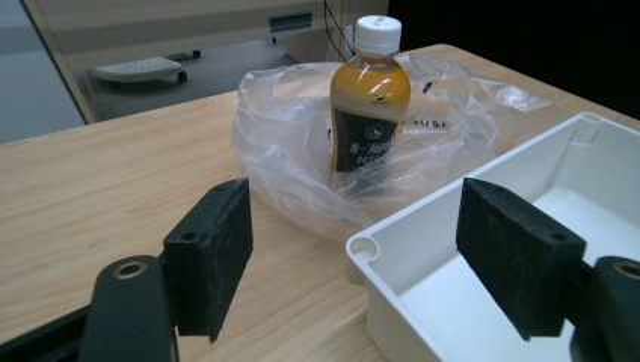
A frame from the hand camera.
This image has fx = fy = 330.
pixel (x=267, y=53) camera depth - 2.15 metres.
camera depth of pixel (x=272, y=86) - 0.34 metres.
Euclidean distance pixel (x=127, y=89) to pixel (x=293, y=23) - 0.96 metres.
pixel (x=127, y=89) range from camera - 1.73 metres.
larger camera distance pixel (x=41, y=183) or pixel (x=331, y=154) - Pixel (x=41, y=183).
viewer distance to pixel (x=293, y=23) - 1.49 metres.
